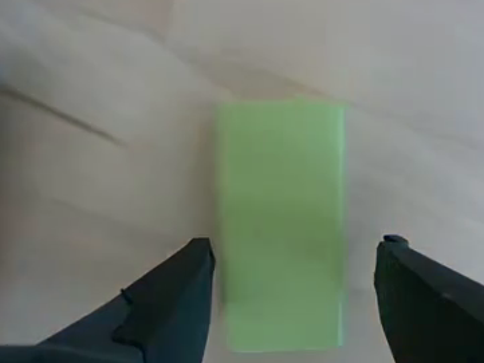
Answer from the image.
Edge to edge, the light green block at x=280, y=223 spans 3 cm.
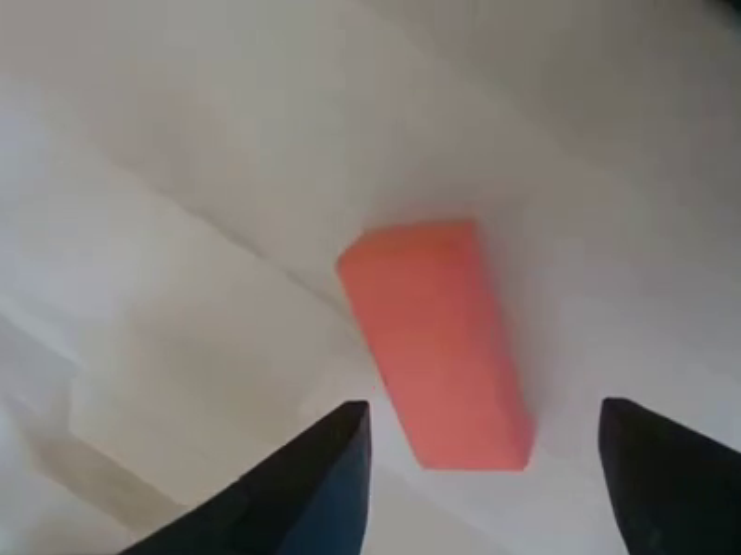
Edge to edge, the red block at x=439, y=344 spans 3 cm.
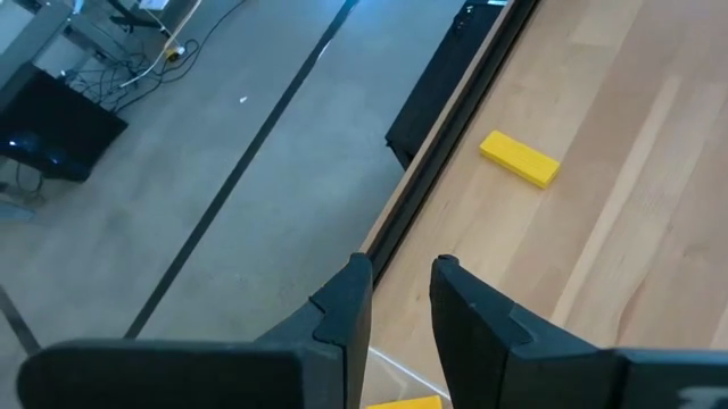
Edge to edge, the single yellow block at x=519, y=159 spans 3 cm.
